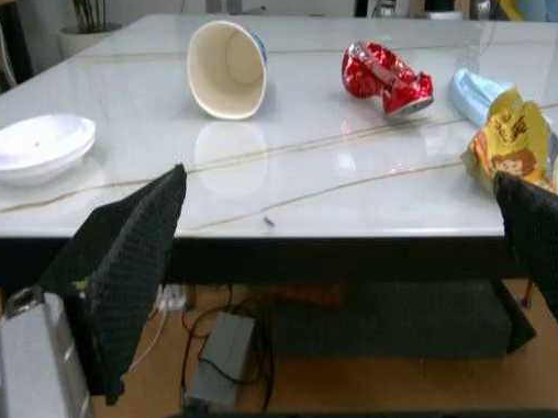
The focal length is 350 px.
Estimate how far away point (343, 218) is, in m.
0.270
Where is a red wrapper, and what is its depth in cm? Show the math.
Location: (374, 71)
Edge pixels: (343, 56), (427, 105)
Apparent size = sqrt((427 - 343)**2 + (105 - 56)**2) = 97 px
Actual size ~ 12.0 cm
Distance = focal length * actual size / apparent size = 350 * 12.0 / 97 = 43.3 cm
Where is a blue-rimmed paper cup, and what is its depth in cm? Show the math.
Location: (227, 57)
Edge pixels: (187, 70), (266, 70)
Apparent size = 266 - 187 = 79 px
Actual size ~ 8.8 cm
Distance = focal length * actual size / apparent size = 350 * 8.8 / 79 = 39.0 cm
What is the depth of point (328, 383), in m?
1.055
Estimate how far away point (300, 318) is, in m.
1.088
